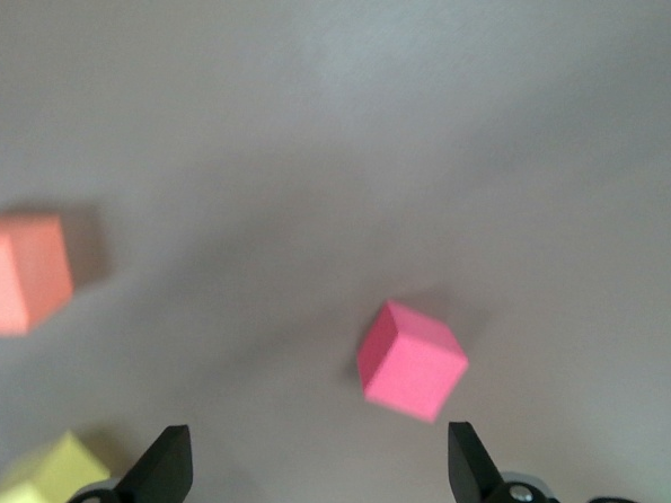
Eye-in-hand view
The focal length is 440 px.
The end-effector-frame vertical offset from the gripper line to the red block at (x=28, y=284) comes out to 1.4 inches up.
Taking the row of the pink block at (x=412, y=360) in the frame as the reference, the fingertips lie below it.
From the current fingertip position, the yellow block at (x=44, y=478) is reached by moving 9.3 inches left, 5.1 inches down and 7.0 inches forward.
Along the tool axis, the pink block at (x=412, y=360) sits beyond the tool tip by 6.4 inches.
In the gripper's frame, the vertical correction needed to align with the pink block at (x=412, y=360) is 1.0 inches down.
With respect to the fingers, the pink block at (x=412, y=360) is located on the right.
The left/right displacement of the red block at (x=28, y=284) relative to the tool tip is 8.0 inches left.
